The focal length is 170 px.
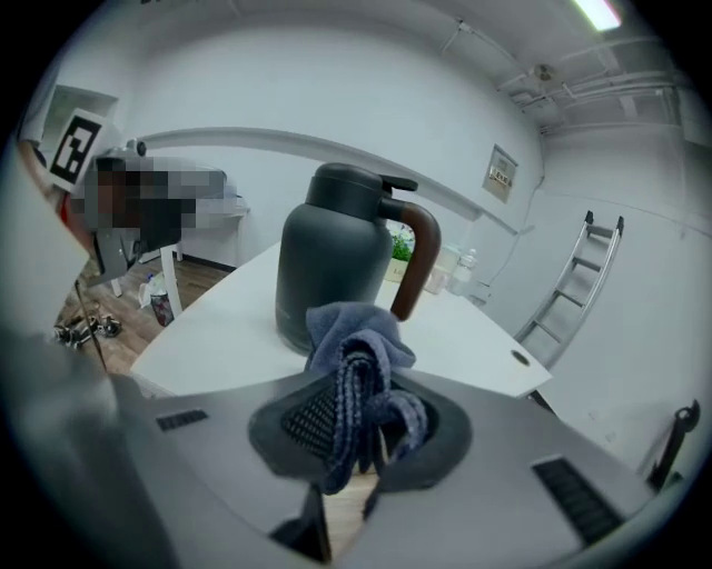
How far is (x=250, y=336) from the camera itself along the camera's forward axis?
203 millimetres

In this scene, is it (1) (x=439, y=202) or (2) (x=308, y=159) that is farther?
(1) (x=439, y=202)

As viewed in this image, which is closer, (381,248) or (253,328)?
(381,248)

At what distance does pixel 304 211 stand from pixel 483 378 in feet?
1.316

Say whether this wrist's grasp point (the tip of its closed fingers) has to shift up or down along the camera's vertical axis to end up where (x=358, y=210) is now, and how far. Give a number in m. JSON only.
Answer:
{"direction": "up", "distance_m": 0.121}

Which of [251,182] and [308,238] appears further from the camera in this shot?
[251,182]

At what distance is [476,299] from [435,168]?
175.2 centimetres

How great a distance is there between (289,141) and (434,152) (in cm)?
138.0

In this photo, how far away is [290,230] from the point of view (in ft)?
0.516

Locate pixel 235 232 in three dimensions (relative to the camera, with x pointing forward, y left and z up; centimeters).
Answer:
(155.3, 137.8, 55.0)

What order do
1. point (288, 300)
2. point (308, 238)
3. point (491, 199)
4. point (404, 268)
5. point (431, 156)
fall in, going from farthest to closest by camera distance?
point (491, 199) → point (431, 156) → point (404, 268) → point (288, 300) → point (308, 238)

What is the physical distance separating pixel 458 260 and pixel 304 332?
68.8cm

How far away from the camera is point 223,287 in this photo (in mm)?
265

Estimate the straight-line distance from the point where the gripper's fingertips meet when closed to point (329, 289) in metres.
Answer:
0.078

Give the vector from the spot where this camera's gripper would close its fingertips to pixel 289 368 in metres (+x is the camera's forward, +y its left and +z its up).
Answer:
(0.078, 0.080, -0.053)

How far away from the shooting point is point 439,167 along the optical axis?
1.342 metres

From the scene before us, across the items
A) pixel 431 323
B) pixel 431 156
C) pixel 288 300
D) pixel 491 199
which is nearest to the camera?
pixel 288 300

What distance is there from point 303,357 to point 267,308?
0.116m

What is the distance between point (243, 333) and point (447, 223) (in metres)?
2.009

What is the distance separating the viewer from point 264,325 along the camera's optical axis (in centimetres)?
23.0

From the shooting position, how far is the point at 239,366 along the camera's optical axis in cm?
16.0

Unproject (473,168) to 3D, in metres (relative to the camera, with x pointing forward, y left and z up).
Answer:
(1.346, -1.173, 1.193)

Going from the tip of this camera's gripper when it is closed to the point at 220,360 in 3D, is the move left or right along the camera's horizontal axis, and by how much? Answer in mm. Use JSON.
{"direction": "left", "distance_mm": 159}

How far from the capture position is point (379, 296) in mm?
453

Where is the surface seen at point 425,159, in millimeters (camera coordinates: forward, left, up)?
(1308, -610, 1161)

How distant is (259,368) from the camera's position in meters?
0.169

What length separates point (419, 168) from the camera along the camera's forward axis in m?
1.342
